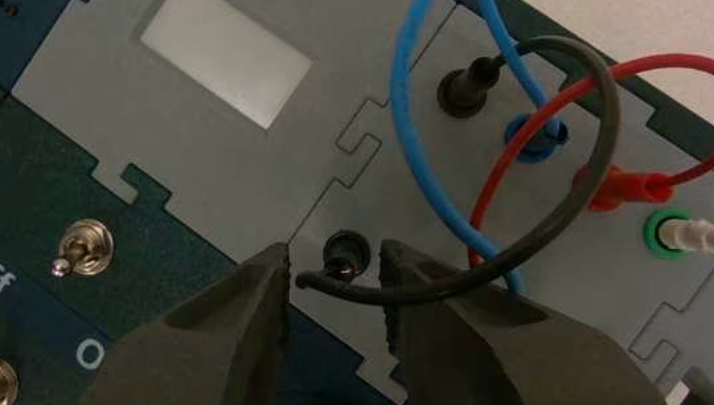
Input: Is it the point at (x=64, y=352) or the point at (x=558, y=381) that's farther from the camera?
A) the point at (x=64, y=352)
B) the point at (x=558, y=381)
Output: A
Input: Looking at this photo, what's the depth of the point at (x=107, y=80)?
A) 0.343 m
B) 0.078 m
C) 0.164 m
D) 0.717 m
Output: C
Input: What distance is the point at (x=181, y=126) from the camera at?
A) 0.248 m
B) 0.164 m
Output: B
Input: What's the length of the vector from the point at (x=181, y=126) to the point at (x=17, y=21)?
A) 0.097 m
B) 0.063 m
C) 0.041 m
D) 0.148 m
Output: B
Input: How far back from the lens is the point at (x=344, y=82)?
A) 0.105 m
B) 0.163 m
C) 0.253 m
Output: B
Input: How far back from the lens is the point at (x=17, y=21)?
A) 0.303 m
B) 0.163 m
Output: B
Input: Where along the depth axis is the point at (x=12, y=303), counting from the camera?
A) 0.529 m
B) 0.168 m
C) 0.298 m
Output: B
